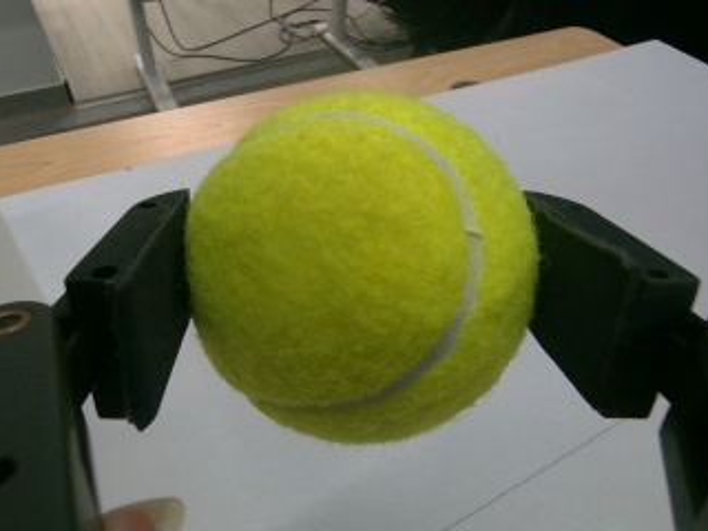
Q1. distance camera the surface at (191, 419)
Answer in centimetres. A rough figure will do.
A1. ~23 centimeters

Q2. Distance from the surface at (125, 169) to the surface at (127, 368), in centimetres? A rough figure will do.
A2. ~32 centimeters

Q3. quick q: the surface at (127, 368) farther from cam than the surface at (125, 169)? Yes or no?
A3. no

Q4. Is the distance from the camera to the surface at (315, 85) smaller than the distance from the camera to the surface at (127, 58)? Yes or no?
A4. yes

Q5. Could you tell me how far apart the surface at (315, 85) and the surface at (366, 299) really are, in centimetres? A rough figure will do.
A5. ~46 centimeters

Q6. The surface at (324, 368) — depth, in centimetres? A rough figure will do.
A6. ~8 centimeters

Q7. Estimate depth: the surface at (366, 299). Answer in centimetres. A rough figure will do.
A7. ~8 centimeters

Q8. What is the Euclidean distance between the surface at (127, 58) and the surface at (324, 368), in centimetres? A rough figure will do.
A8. ~214 centimeters

